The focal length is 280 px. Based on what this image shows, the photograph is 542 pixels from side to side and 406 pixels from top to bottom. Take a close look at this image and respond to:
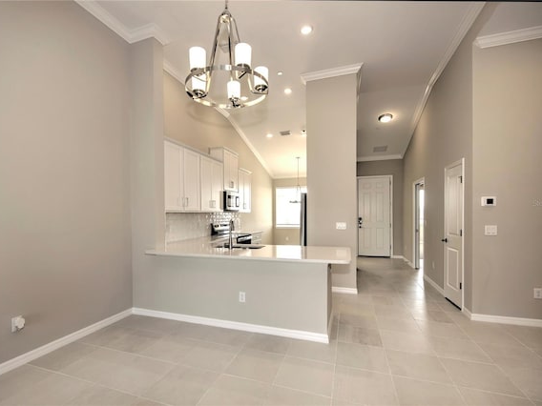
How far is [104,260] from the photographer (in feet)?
10.2

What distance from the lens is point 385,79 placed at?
4.57m

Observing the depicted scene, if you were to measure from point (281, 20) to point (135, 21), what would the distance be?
1.69 m

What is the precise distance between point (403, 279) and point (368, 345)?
297 centimetres

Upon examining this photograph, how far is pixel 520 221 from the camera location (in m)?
3.24

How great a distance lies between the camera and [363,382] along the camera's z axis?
218 cm

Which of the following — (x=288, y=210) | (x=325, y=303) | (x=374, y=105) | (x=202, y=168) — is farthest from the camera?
(x=288, y=210)

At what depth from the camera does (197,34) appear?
342 centimetres

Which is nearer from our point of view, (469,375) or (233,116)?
(469,375)

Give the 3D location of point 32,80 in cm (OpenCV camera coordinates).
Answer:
(-214, -110, 243)

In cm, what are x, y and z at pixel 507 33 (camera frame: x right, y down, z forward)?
(257, -185, 315)

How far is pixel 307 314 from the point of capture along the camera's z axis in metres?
2.83

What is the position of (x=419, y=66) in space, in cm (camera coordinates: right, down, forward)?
(217, -201, 419)

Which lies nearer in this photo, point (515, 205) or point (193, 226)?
point (515, 205)

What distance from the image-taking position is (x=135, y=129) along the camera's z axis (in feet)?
11.3

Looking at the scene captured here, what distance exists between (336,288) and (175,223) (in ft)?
8.85

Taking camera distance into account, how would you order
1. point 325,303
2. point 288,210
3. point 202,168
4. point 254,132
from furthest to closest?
point 288,210, point 254,132, point 202,168, point 325,303

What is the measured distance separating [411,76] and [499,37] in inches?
52.3

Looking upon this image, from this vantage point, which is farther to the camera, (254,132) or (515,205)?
(254,132)

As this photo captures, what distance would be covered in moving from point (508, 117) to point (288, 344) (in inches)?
137

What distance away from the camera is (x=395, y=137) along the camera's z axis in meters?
6.89

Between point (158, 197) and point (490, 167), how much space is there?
3.92 metres

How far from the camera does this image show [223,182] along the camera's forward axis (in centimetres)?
538
